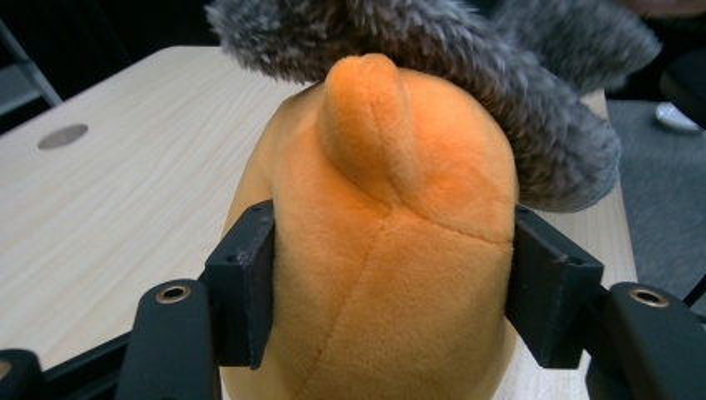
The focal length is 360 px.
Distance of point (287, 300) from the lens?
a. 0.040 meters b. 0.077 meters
b.
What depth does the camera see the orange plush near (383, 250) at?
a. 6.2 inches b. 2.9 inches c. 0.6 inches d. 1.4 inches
b.
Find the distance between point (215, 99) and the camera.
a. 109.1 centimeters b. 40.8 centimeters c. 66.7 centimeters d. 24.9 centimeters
b.
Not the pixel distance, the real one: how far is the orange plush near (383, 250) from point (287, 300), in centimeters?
2.4 centimeters
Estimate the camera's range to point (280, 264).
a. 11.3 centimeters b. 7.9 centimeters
b.
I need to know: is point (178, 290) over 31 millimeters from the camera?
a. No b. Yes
b.
